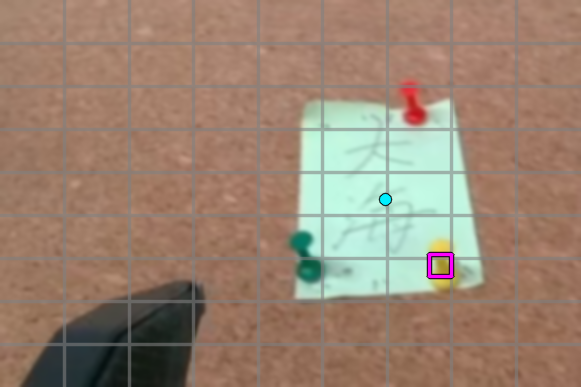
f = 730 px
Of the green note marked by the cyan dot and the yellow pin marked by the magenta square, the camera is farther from the green note.
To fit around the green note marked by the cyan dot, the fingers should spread 0.050 meters.
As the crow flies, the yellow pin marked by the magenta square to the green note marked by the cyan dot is 0.037 meters.
